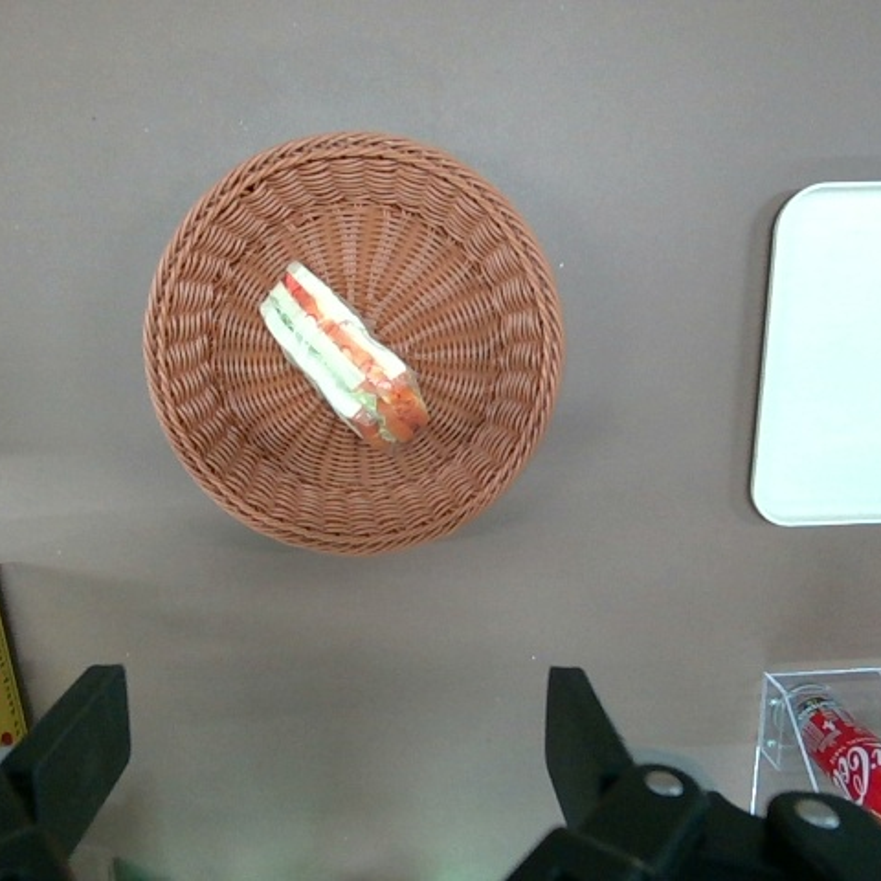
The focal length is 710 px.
Operator: Gripper-to-round reddish-brown wicker basket at [401, 228] alignment offset, please.
(a) right 1.8 cm / down 15.2 cm
(b) right 1.8 cm / up 15.2 cm
Robot: (b)
Operator: Depth estimate for the round reddish-brown wicker basket at [401, 228], please.
(a) 21.9 cm
(b) 51.7 cm
(c) 33.7 cm
(d) 14.3 cm
Robot: (b)
